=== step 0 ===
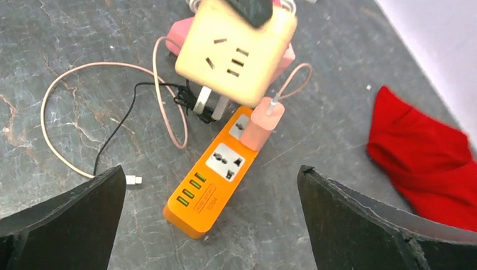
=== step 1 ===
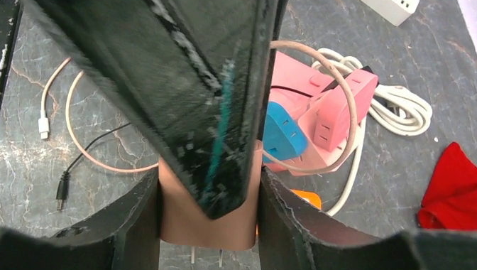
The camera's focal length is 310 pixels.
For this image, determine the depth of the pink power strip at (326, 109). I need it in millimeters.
239 mm
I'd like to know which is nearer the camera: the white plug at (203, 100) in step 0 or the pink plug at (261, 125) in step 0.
the pink plug
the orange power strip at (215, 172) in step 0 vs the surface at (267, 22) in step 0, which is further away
the orange power strip at (215, 172) in step 0
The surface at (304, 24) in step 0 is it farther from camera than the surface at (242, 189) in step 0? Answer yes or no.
yes
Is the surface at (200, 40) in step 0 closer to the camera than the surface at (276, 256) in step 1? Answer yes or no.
no
